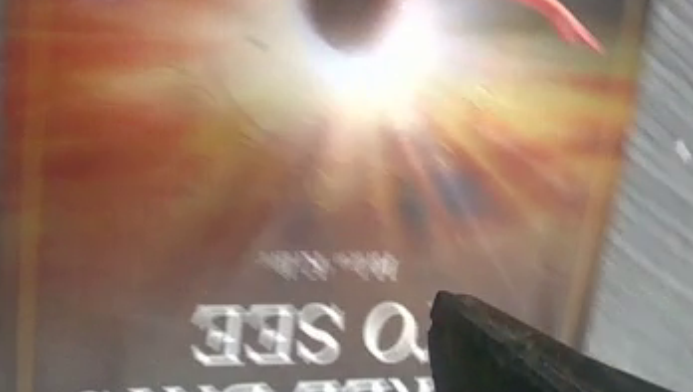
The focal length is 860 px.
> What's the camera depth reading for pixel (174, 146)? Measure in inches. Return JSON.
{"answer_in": 6.8}
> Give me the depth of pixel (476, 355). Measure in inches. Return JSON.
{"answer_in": 5.1}
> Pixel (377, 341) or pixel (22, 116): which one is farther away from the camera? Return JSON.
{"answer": "pixel (377, 341)"}
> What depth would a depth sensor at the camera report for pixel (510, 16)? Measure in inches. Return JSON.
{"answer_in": 7.8}
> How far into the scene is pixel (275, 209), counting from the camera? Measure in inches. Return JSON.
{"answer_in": 7.3}
